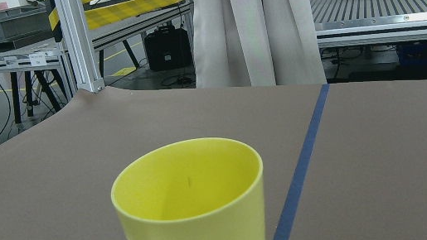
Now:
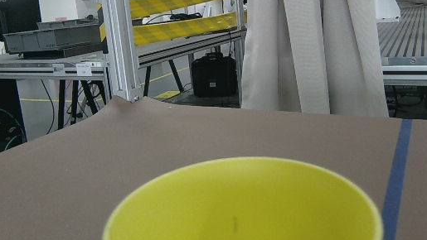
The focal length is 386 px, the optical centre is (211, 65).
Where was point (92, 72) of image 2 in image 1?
[47, 61]
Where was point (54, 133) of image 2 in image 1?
[29, 130]
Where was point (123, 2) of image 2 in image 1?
[76, 4]
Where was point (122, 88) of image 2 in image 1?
[85, 81]
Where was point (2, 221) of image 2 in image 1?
[8, 208]
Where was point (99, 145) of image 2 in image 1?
[74, 135]
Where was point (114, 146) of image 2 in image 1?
[88, 135]
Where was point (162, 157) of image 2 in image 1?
[131, 140]
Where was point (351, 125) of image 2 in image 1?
[283, 93]
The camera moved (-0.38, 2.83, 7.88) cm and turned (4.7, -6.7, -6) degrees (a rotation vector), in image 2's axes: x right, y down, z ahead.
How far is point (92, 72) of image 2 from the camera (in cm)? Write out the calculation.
Match in image 1: (47, 61)
Lens distortion: small
Without the rotation = (47, 61) rotated by (-4.7, 6.7, 6) degrees = (97, 78)
Disparity in y = 78 − 72 = 6 px, too small to triangulate
Estimated depth ≈ 145.3 cm
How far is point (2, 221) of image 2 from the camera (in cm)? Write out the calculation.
Match in image 1: (8, 208)
Lens distortion: small
Without the rotation = (8, 208) rotated by (-4.7, 6.7, 6) degrees = (42, 217)
Disparity in x = 42 − 2 = 40 px
Pixels from centre = 42 − 211 = -169 px
Depth = (focal length × move right − pixels from centre × move ahead) ÷ disparity = (386 × (-0.38) − (-169) × 7.88) ÷ 40 = (-146.68 − (-1331.72)) ÷ 40 = 1185.04 ÷ 40 = 29.6 cm
